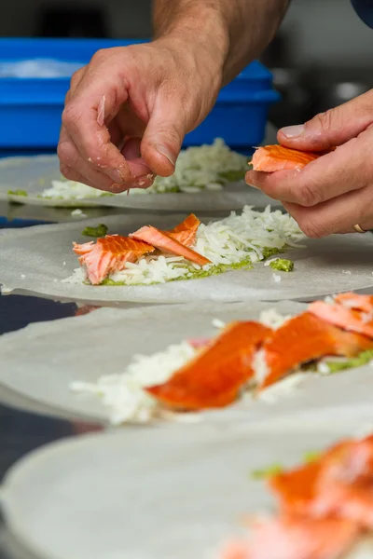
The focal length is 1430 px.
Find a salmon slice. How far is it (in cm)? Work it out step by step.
Location: (214, 371)
Endpoints: (168, 406), (269, 328)
Size in pixels = √((269 - 168)² + (406 - 328)²) = 128 px
Actual size ≈ 7.5 cm
Depth = focal length × actual size / size in pixels = 1430 × 7.5 / 128 = 83.8 cm
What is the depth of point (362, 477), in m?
0.75
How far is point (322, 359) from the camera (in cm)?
89.5
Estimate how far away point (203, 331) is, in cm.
95.7
